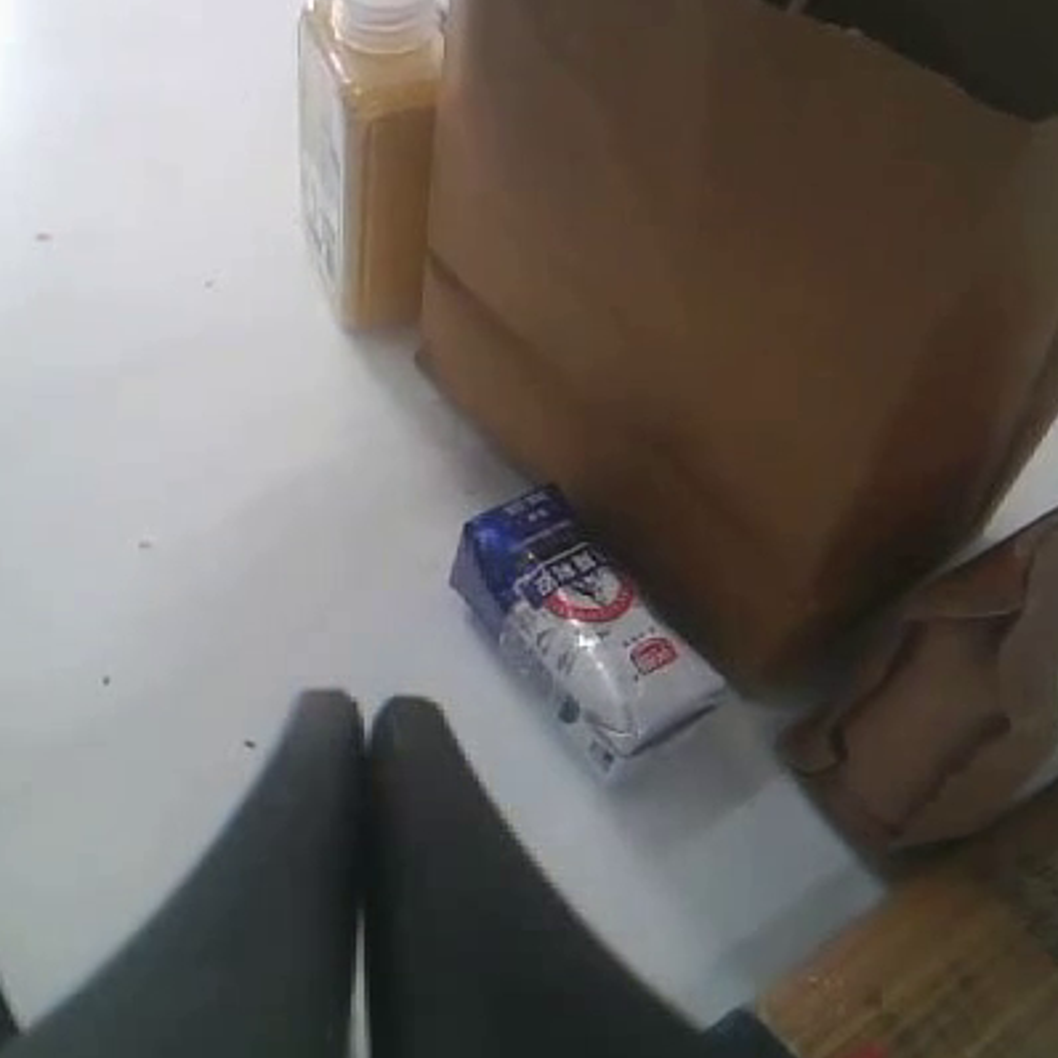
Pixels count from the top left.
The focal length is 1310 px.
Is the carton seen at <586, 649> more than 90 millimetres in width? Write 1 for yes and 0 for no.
0

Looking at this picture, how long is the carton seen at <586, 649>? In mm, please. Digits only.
106

